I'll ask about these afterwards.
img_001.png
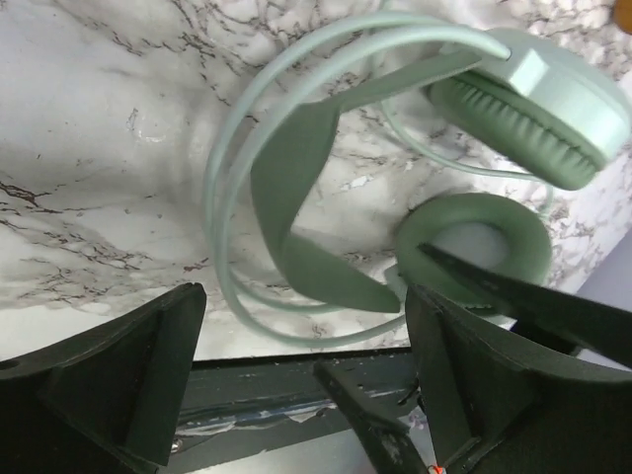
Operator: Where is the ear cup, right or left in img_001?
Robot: Right
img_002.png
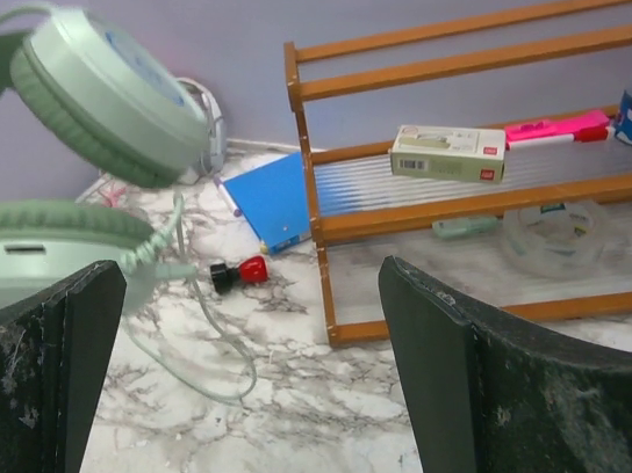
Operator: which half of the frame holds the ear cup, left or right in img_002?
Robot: Left
